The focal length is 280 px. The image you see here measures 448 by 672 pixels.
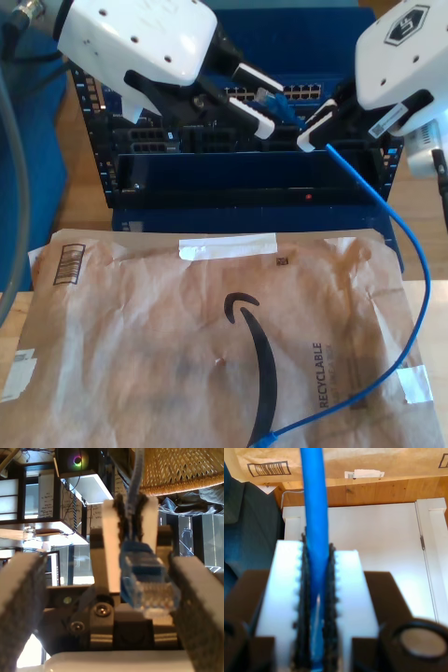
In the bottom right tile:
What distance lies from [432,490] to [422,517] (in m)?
0.196

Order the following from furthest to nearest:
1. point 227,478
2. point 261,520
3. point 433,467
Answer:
point 261,520 → point 227,478 → point 433,467

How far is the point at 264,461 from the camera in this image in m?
0.507

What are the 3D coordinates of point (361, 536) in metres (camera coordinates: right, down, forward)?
(0.172, -0.160, 1.970)

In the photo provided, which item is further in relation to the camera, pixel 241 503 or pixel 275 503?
pixel 275 503

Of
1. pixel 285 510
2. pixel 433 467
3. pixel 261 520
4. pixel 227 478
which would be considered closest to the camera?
pixel 433 467

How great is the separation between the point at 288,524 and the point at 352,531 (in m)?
0.472

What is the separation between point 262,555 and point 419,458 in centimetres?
111.7

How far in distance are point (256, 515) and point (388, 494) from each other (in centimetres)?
102.4

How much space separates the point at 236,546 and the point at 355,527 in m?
1.055

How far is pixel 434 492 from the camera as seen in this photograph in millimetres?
2014

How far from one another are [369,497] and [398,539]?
1.240 feet

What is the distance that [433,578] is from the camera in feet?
5.883

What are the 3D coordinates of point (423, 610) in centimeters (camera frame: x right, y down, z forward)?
(51.4, 29.4, 169.6)

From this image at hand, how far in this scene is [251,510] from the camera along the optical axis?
4.323 feet

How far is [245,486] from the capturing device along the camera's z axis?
1248 mm

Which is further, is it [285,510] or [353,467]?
[285,510]

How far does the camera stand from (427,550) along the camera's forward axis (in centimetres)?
188.7

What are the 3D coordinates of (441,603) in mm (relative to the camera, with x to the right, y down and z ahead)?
(624, 255, 1718)

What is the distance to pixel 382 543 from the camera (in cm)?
193.0

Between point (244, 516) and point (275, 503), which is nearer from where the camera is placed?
point (244, 516)

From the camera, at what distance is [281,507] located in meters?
2.149

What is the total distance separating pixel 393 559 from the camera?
186.3 cm
